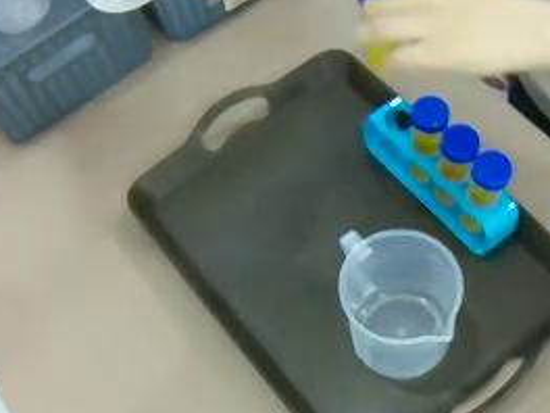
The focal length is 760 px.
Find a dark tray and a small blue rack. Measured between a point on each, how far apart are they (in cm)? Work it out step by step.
Dark tray: pixel (253, 201), depth ≈ 75.3 cm
Small blue rack: pixel (484, 228), depth ≈ 66.6 cm
Offset across the image ≈ 21.8 cm
Depth offset = 75.3 − 66.6 = 8.7 cm
Distance = √(offset across the image² + depth offset²) = √(21.8² + 8.7²) = 23.5 cm
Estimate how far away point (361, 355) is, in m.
0.636
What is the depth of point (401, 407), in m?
0.654
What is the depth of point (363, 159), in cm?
76.6
